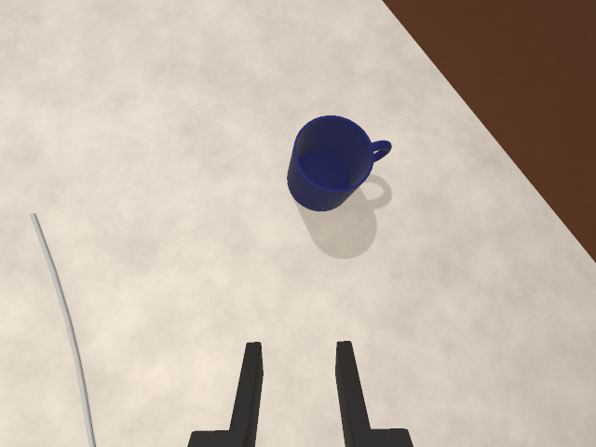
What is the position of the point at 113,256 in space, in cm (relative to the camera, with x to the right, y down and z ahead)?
(-20.5, 3.7, 33.3)

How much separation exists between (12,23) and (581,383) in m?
0.829

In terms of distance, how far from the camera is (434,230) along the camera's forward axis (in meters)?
0.383

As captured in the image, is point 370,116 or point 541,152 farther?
point 541,152

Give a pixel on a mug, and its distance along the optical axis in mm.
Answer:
[331, 162], 381 mm

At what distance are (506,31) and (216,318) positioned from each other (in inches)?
78.01

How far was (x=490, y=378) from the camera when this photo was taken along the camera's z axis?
0.354 m

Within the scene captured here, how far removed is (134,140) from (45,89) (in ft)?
0.404

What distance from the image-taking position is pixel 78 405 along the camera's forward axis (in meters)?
0.301

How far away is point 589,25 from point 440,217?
83.26 inches

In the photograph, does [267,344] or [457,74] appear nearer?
[267,344]

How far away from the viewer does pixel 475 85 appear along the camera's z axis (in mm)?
1439

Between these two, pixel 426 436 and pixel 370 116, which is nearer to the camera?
pixel 426 436

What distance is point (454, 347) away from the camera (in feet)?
1.170

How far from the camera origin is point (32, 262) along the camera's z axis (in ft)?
1.056

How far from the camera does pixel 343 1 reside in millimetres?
438

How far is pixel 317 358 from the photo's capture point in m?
0.336

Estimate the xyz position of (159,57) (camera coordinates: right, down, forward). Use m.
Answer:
(-0.178, -0.214, 0.387)
